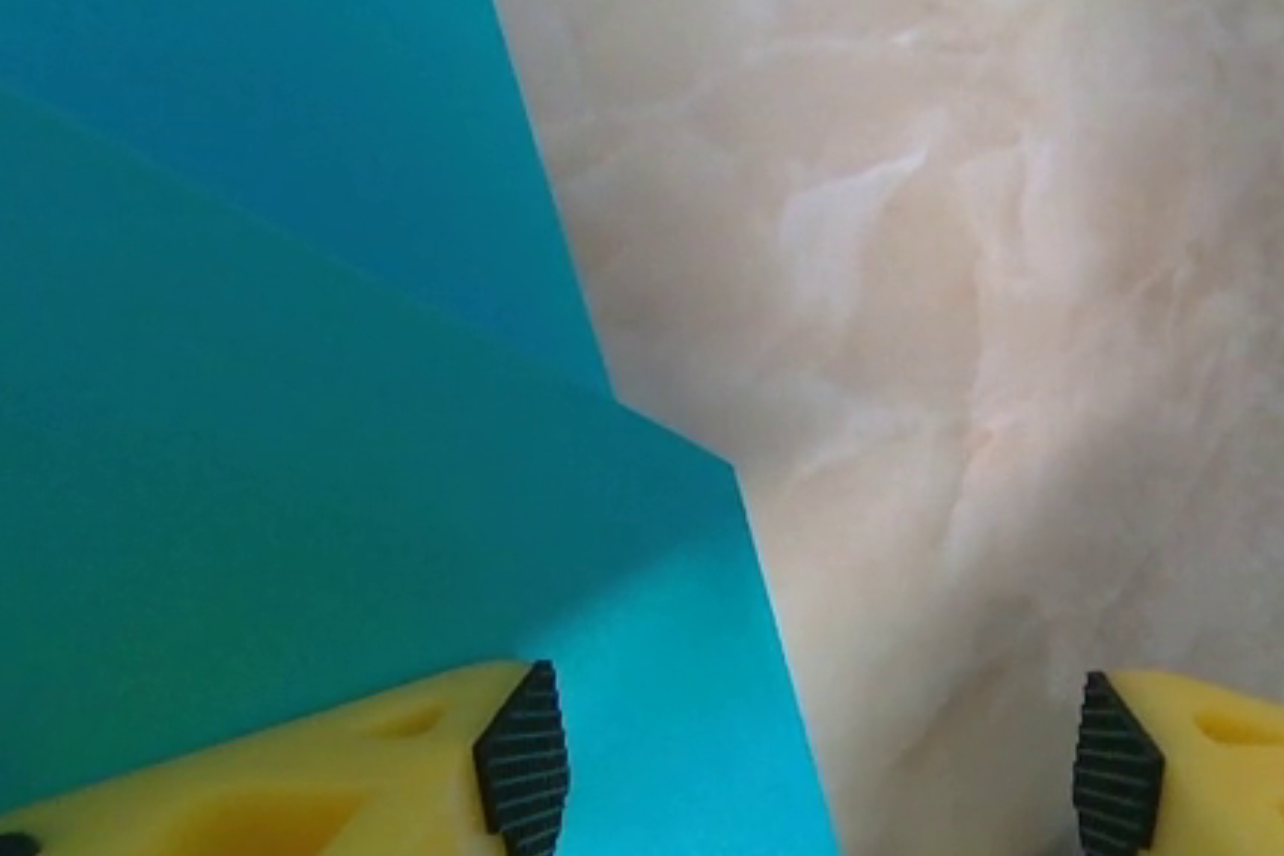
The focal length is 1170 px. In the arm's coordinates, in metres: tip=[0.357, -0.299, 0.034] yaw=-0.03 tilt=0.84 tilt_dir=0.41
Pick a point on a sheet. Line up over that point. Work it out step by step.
Sheet: at (206, 313)
Going straight down, the gripper lands at: (702, 665)
Error right in the image ≈ -0.040 m
Error up in the image ≈ 0.036 m
Image right, in the arm's axes = (cos(yaw), sin(yaw)) = (cos(-0.03), sin(-0.03)) = (1.000, -0.030)
Image up, in the arm's axes = (-sin(yaw), cos(yaw)) = (0.030, 1.000)
Move = error right × image right + error up × image up = -0.040 × (1.000, -0.030) + 0.036 × (0.030, 1.000) = (-0.039, 0.037) m
New position = tip + move = (0.357, -0.299) + (-0.039, 0.037) = (0.318, -0.262) m
Length of the move = √((-0.039)² + 0.037²) = 0.054 m
Already lined up (within 0.02 m)? 0.054 ≥ 0.02, so no
